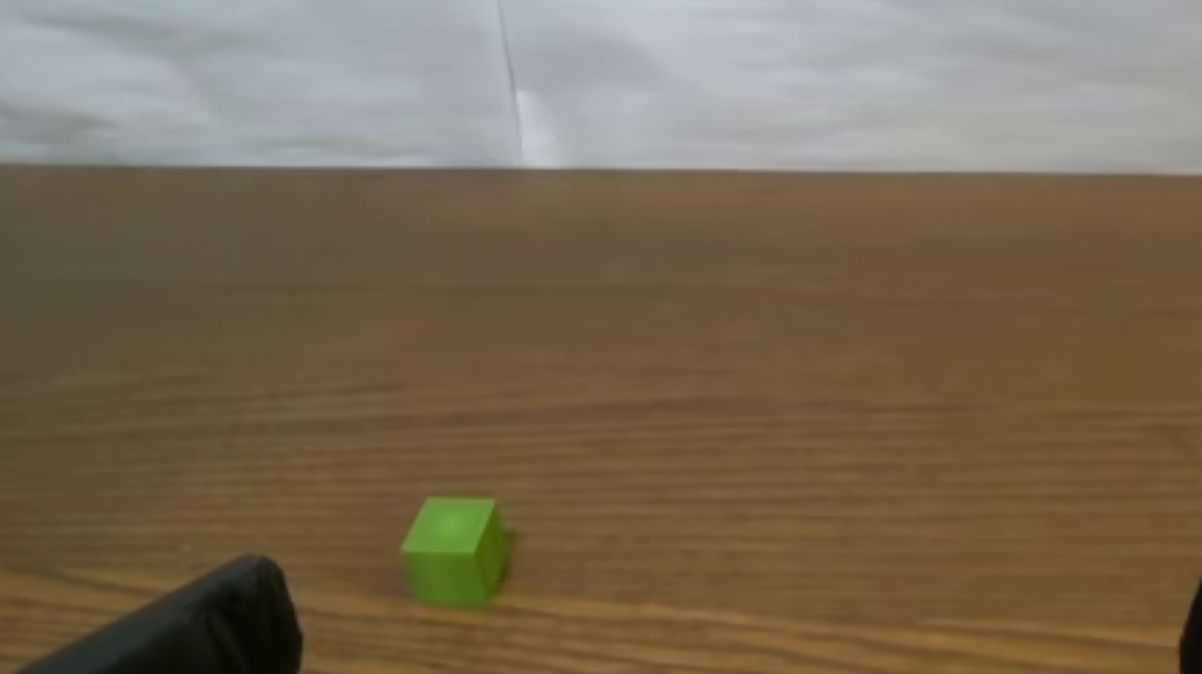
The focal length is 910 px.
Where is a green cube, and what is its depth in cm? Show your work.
Pixel: (456, 545)
Endpoints: (455, 500), (455, 606)
Apparent size = 606 - 500 = 106 px
True size: about 3.6 cm
Distance from the camera = focal length * true size / apparent size = 910 * 3.6 / 106 = 30.9 cm
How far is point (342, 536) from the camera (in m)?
0.351
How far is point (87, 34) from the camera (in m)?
0.641
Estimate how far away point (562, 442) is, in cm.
39.6
